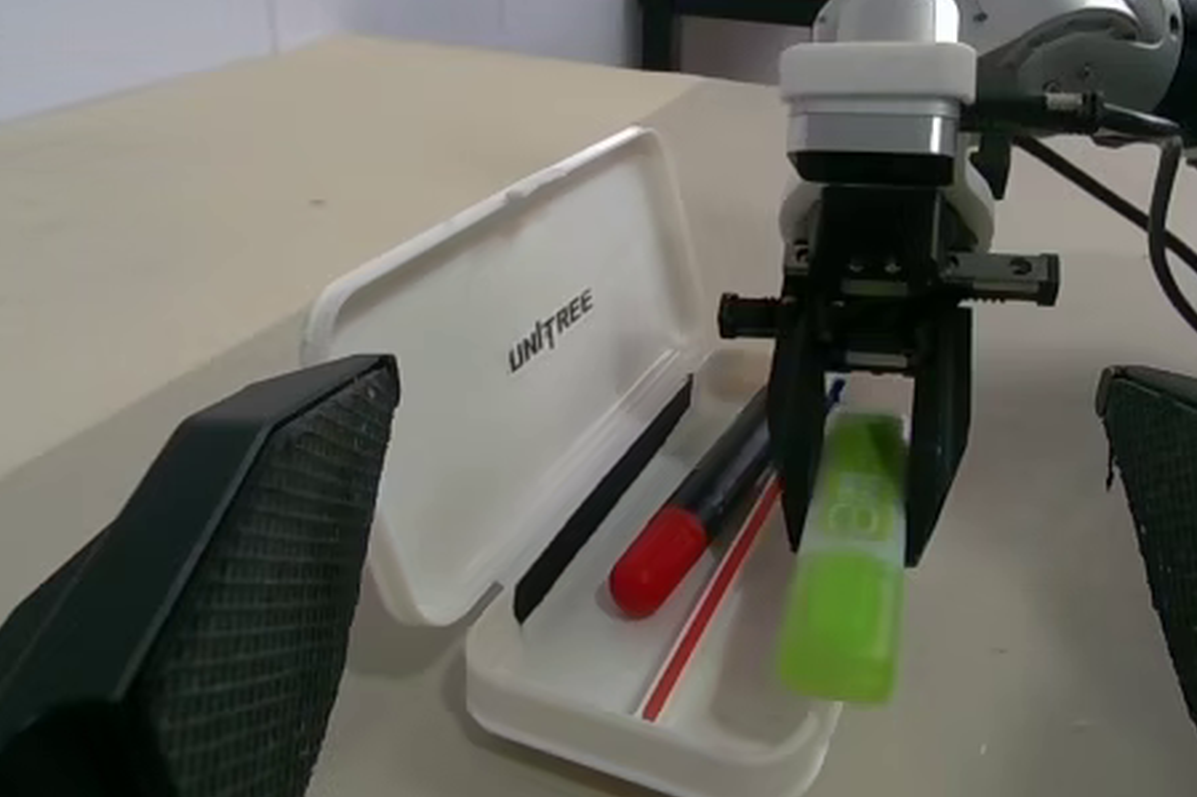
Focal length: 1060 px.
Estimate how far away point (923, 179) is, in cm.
27.7
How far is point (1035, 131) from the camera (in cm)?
30.7
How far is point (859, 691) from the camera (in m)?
0.23
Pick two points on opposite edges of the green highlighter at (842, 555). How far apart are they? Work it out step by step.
True span ≈ 2.5 cm
Edges: (801, 552), (901, 561)
Apparent span = √((901 − 801)² + (561 − 552)²) = 100 px
